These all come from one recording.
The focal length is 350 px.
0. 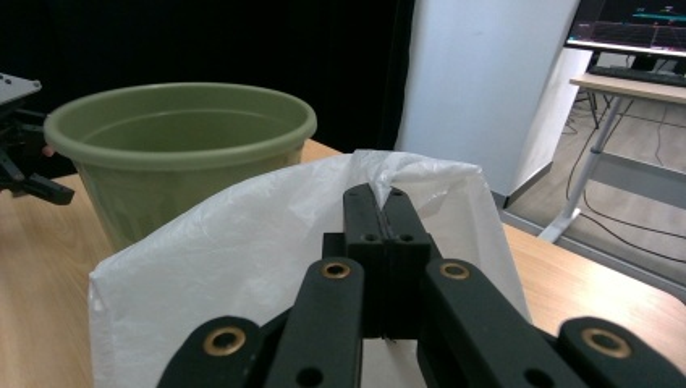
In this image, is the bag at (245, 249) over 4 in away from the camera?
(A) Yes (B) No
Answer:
A
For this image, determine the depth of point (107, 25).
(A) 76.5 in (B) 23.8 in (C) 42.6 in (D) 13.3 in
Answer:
C
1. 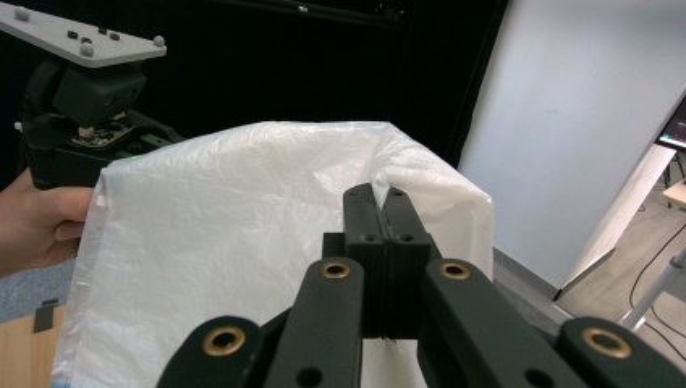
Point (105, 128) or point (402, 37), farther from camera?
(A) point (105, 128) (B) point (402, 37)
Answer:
B
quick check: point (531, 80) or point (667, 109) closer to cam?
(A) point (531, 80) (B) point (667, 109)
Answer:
B
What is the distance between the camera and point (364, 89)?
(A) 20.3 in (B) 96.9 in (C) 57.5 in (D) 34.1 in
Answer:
C
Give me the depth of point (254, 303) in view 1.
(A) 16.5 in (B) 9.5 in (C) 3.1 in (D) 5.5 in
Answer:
D
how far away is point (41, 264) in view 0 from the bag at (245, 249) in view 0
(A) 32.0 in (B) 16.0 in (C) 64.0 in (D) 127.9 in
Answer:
B
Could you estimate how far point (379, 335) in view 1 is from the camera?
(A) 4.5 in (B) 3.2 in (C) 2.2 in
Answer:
B
